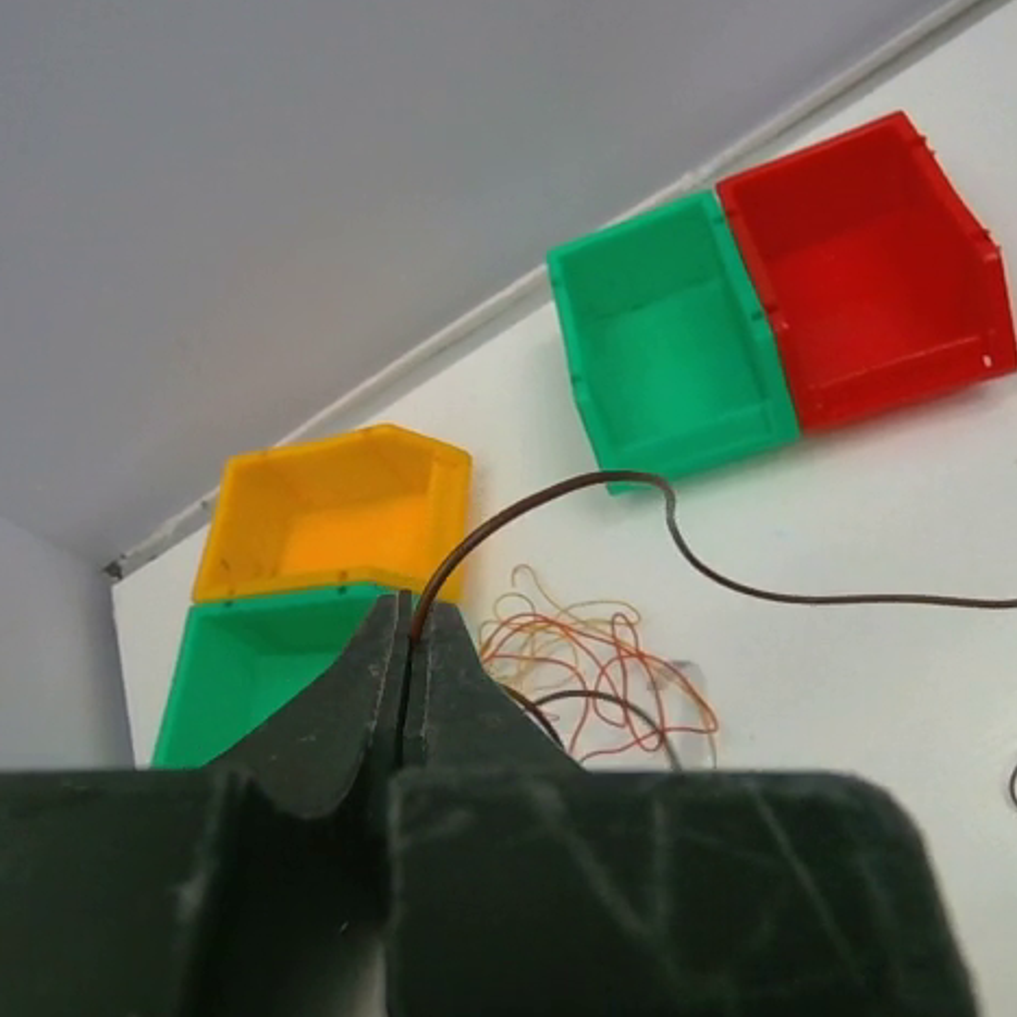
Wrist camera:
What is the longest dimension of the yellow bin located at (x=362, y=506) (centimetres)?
18cm
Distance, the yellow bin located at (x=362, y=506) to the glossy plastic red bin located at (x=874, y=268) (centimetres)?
40cm
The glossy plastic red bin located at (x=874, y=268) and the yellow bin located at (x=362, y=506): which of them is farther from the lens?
The yellow bin
